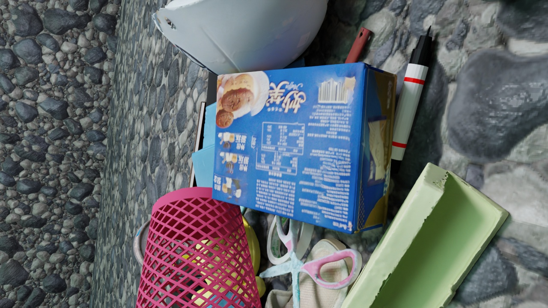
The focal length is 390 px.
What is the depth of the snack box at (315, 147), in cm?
43.4
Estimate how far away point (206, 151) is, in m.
0.550
